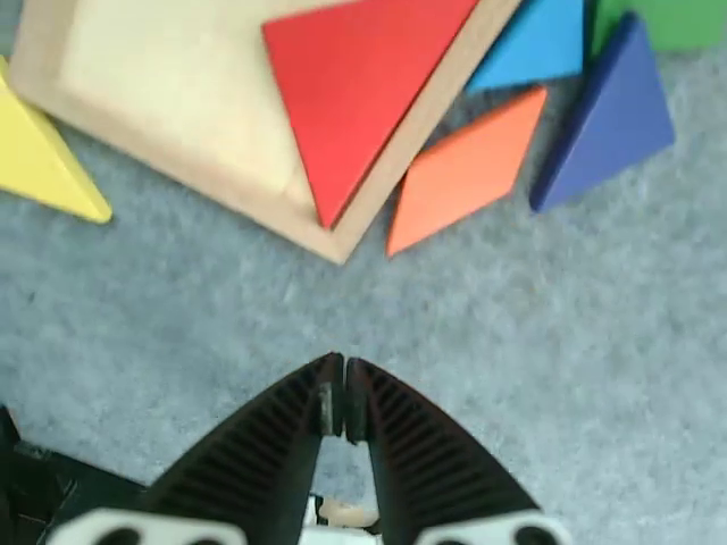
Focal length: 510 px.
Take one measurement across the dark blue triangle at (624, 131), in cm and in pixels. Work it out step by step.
True size ≈ 3.2 cm
Endpoints: (573, 105), (659, 150)
Size in the image = √((659 - 573)² + (150 - 105)²) = 97 px
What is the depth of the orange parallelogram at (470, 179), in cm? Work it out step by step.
True size ≈ 2.7 cm
Endpoints: (447, 137), (486, 206)
Size in the image = √((486 - 447)² + (206 - 137)²) = 79 px
Distance from the camera = focal length × true size / size in the image = 510 × 2.7 / 79 = 17.4 cm
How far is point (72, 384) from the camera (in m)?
0.230
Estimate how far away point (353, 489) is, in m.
0.258
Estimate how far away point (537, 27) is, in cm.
14.5
